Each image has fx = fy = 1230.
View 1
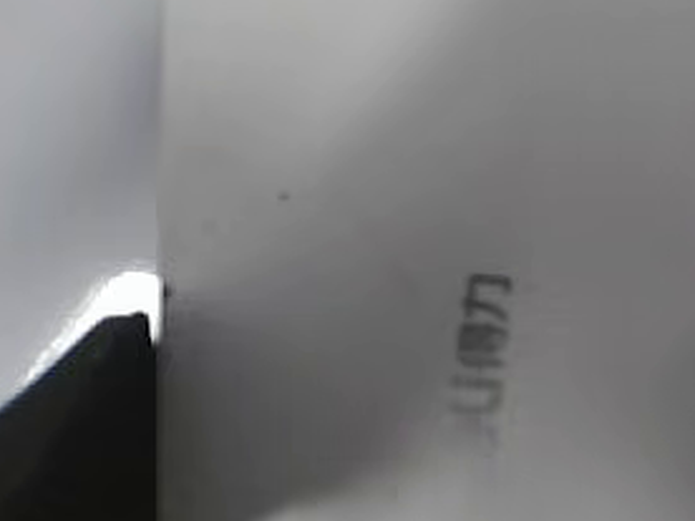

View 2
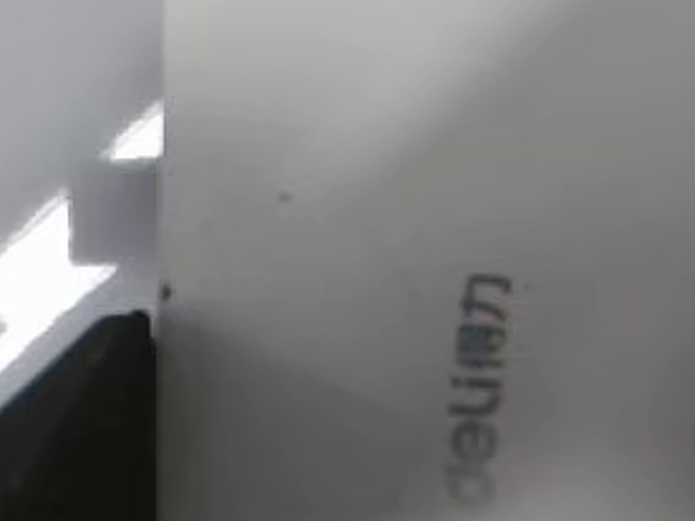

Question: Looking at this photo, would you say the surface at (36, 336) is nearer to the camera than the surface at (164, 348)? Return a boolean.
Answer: false

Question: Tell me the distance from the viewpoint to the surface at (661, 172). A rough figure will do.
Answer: approx. 4 inches

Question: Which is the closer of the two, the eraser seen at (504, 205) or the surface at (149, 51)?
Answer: the eraser seen at (504, 205)

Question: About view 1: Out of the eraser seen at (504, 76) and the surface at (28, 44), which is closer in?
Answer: the eraser seen at (504, 76)

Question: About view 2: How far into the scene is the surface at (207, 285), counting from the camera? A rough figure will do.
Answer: approx. 5 inches

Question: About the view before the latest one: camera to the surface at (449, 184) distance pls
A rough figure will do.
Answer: approx. 4 inches

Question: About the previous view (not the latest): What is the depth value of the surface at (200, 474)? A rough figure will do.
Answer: approx. 5 inches

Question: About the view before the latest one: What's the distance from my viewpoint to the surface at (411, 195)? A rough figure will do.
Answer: approx. 4 inches

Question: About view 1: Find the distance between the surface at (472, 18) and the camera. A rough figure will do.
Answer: approx. 4 inches

